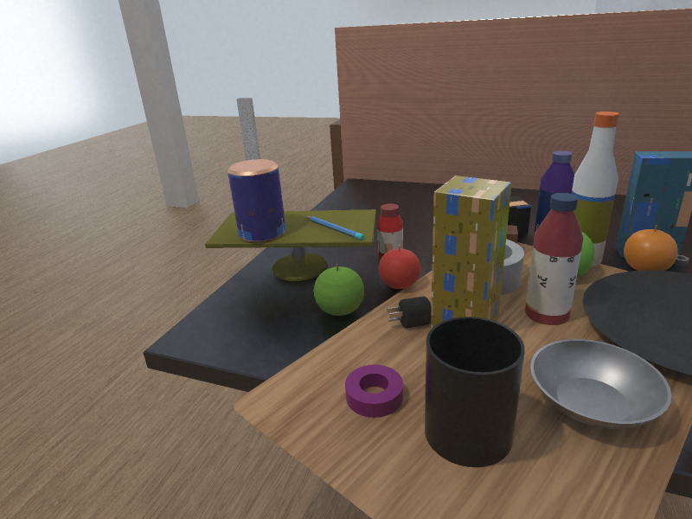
**depth from camera for the mug located at x=470, y=399
[centimeters] Number only.**
41.5

**Give me the depth of the spot at x=272, y=446. [centimeters] Number only.**
130.7

**In this image, which is closer: the can located at x=257, y=200 or the spot at x=507, y=184?**
spot at x=507, y=184

